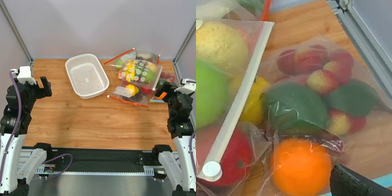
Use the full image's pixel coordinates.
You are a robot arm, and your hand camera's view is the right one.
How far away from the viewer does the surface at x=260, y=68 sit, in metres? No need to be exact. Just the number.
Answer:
0.48
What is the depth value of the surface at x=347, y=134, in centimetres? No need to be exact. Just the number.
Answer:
41
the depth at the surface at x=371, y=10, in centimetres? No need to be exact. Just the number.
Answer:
60
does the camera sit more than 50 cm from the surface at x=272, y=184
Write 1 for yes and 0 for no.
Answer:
0
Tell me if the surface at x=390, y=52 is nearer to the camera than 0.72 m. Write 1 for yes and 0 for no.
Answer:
1
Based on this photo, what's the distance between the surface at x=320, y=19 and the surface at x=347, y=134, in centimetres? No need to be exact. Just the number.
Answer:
28
